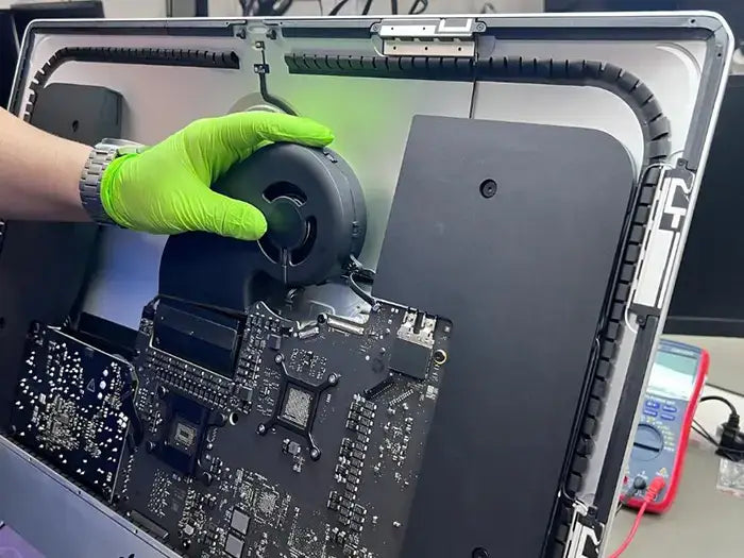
How far off is the red probe lead from whoever took this picture? Roughly is fine. 948 millimetres
Who is nearer to the camera, the black cable sleeve at (x=128, y=57) or the black fan housing? the black fan housing
Does the multimeter or pixel (x=503, y=197) sit farther from the camera? the multimeter
